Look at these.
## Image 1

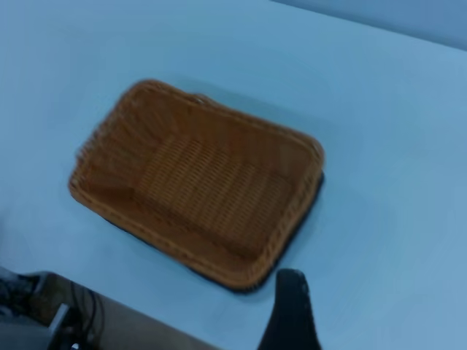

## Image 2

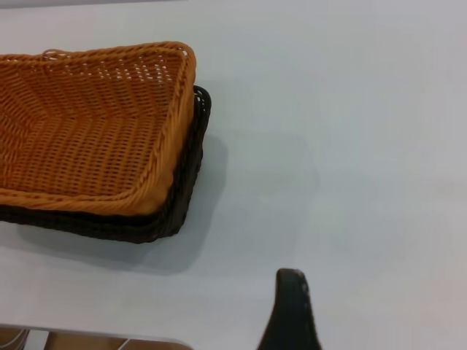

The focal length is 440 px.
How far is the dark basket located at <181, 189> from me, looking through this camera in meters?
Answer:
0.468 m
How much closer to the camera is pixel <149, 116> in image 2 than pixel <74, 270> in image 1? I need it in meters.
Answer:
0.098 m
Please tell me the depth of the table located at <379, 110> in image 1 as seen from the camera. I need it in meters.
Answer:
0.672 m
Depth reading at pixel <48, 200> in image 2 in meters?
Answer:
0.416 m
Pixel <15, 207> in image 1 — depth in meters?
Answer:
0.707 m
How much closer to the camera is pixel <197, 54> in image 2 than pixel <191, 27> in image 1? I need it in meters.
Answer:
0.111 m
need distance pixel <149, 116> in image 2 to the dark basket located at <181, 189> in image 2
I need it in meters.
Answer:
0.139 m
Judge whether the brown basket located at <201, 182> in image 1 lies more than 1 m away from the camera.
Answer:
no
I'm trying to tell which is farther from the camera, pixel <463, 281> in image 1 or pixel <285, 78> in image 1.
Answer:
pixel <285, 78> in image 1
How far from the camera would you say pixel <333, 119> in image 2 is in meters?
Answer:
0.569 m
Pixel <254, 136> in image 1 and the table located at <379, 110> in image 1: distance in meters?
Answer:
0.223 m
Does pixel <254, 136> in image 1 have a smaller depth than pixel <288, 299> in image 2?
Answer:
no
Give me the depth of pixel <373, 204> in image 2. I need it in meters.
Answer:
0.505 m
